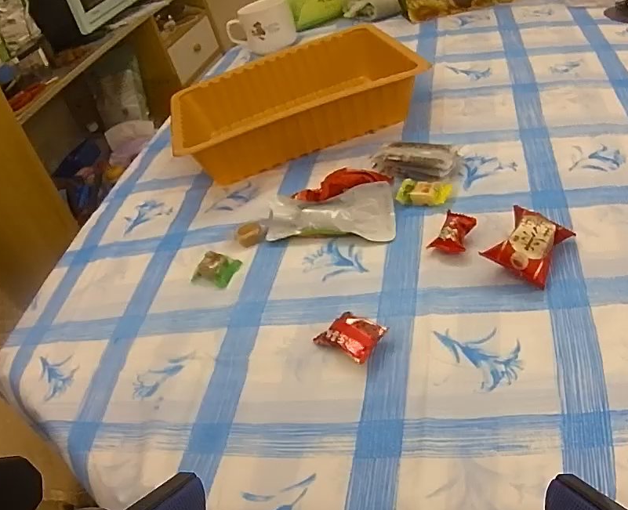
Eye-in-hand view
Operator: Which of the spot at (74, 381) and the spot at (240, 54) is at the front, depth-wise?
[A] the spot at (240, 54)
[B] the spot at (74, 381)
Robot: [B] the spot at (74, 381)
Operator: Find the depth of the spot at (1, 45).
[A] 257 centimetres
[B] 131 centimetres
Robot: [B] 131 centimetres
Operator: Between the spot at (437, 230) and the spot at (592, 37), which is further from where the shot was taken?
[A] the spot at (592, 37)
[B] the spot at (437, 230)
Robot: [A] the spot at (592, 37)
